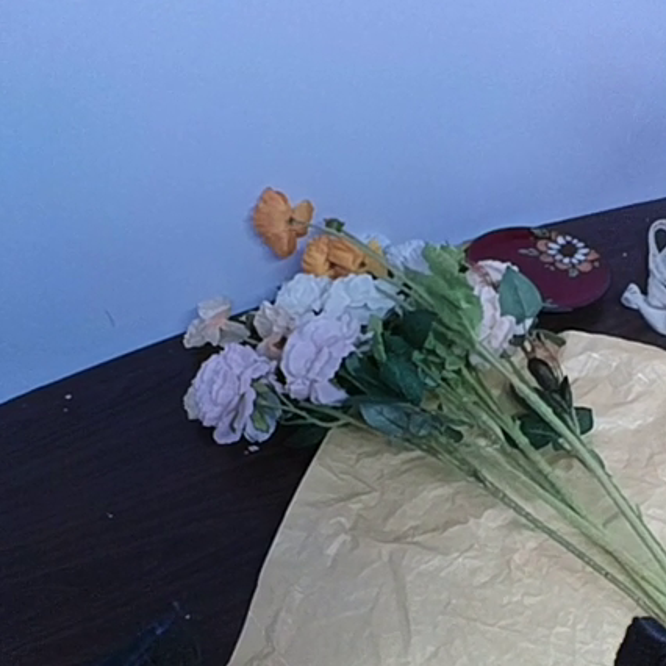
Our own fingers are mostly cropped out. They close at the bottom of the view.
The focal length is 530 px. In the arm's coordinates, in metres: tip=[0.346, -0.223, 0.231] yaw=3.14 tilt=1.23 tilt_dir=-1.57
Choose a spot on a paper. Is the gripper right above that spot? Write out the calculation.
Paper: at (413, 616)
Going straight down, the gripper lands: below the picture
Gap right in the picture ≈ 0.001 m
Gap up in the picture ≈ 0.087 m
Picture right, in the arm's axes = (cos(yaw), sin(yaw)) = (cos(3.14), sin(3.14)) = (-1.000, 0.002)
Picture up, in the arm's axes = (-sin(yaw), cos(yaw)) = (-0.002, -1.000)
Move = gap right × picture right + gap up × picture up = 0.001 × (-1.000, 0.002) + 0.087 × (-0.002, -1.000) = (-0.001, -0.087) m
Target = tip + move = (0.346, -0.223) + (-0.001, -0.087) = (0.345, -0.310) m
Distance to move = √((-0.001)² + (-0.087)²) = 0.087 m
Lined up (within 0.02 m)? 0.087 ≥ 0.02, so no
